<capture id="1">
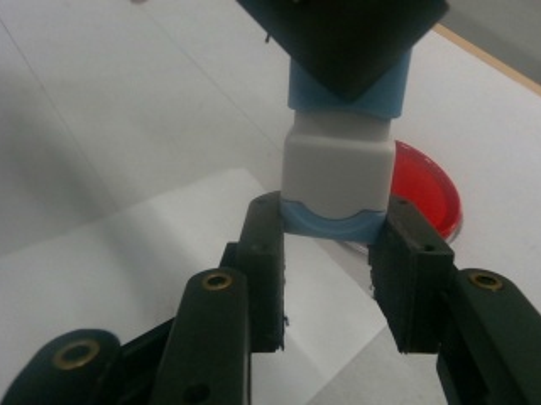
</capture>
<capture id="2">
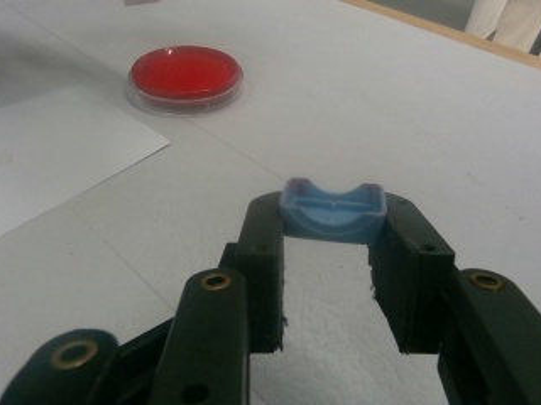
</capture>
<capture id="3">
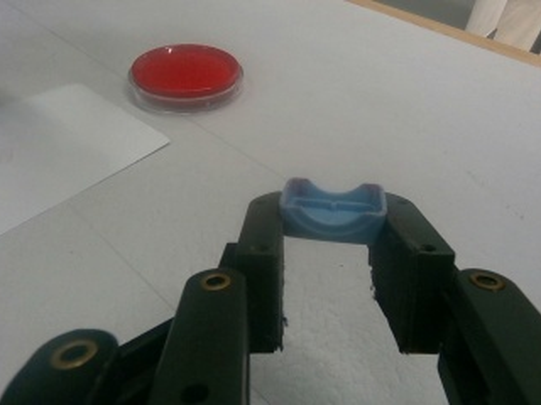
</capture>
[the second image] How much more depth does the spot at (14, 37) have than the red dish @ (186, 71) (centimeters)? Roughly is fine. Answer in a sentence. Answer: It's 5 cm deeper.
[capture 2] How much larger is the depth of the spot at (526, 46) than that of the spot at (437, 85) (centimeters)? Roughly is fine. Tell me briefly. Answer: Around 162 cm, I think.
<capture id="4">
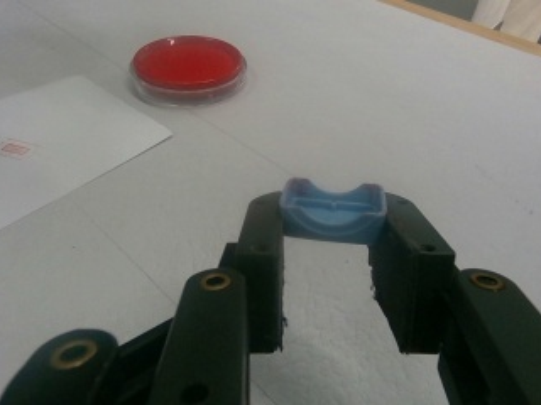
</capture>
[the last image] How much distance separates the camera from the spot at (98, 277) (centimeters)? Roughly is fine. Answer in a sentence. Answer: Its depth is about 16 cm.
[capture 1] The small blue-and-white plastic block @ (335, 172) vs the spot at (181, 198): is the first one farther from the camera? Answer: No.
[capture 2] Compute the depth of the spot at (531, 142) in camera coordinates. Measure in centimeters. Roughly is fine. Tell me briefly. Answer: 25 cm or so.
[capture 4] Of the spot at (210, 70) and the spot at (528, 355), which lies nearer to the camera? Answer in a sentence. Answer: The spot at (528, 355) is the nearer one.
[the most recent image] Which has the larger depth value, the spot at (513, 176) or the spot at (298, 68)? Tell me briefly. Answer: Probably the spot at (298, 68).
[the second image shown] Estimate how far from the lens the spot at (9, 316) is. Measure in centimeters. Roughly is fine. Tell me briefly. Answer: Approximately 15 cm.
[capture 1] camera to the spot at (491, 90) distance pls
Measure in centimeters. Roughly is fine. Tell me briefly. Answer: About 32 cm.
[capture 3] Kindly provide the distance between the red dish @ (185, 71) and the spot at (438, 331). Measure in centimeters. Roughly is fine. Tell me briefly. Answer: Estimated: 25 cm.
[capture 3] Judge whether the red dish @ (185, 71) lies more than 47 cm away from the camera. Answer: No.
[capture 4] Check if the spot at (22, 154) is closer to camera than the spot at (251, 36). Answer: Yes.
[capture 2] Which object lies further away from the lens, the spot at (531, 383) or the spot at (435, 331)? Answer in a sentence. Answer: The spot at (435, 331), it's more distant.
